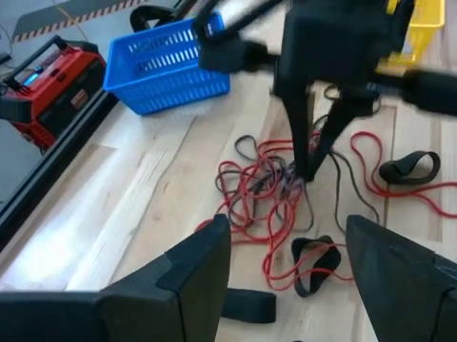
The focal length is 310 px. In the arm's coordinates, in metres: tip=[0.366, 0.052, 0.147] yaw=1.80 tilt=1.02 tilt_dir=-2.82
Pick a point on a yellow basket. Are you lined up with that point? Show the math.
Yellow basket: at (418, 36)
Where the gripper would land if lowered straight down: (306, 325)
Gap right in the picture ≈ 0.150 m
Gap up in the picture ≈ 0.276 m
Picture right, in the arm's axes = (cos(yaw), sin(yaw)) = (cos(1.80), sin(1.80)) = (-0.227, 0.974)
Picture up, in the arm's axes = (-sin(yaw), cos(yaw)) = (-0.974, -0.227)
Move = gap right × picture right + gap up × picture up = 0.150 × (-0.227, 0.974) + 0.276 × (-0.974, -0.227) = (-0.303, 0.083) m
Goal = tip + move = (0.366, 0.052) + (-0.303, 0.083) = (0.063, 0.135) m
Length of the move = √((-0.303)² + 0.083²) = 0.314 m
Lined up (within 0.02 m)? 0.314 ≥ 0.02, so no
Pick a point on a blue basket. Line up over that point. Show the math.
Blue basket: at (156, 80)
Where the gripper would land if lowered straight down: (306, 325)
Gap right in the picture ≈ -0.146 m
Gap up in the picture ≈ 0.248 m
Picture right, in the arm's axes = (cos(yaw), sin(yaw)) = (cos(1.80), sin(1.80)) = (-0.227, 0.974)
Picture up, in the arm's axes = (-sin(yaw), cos(yaw)) = (-0.974, -0.227)
Move = gap right × picture right + gap up × picture up = -0.146 × (-0.227, 0.974) + 0.248 × (-0.974, -0.227) = (-0.208, -0.199) m
Goal = tip + move = (0.366, 0.052) + (-0.208, -0.199) = (0.158, -0.147) m
Length of the move = √((-0.208)² + (-0.199)²) = 0.288 m
Already lined up (within 0.02 m)? 0.288 ≥ 0.02, so no
